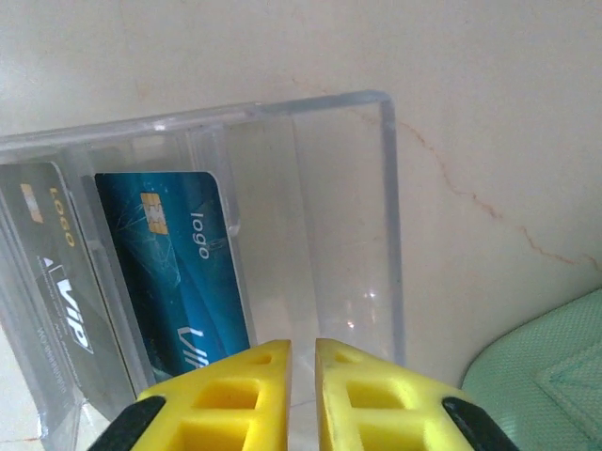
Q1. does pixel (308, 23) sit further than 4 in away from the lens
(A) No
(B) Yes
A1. (B)

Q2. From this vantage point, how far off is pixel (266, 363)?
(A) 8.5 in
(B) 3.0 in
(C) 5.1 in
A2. (B)

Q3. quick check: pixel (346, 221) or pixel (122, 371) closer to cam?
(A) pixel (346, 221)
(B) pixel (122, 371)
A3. (B)

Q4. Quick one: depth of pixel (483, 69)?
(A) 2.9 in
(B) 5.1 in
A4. (B)

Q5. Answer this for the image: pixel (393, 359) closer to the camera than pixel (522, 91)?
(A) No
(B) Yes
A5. (A)

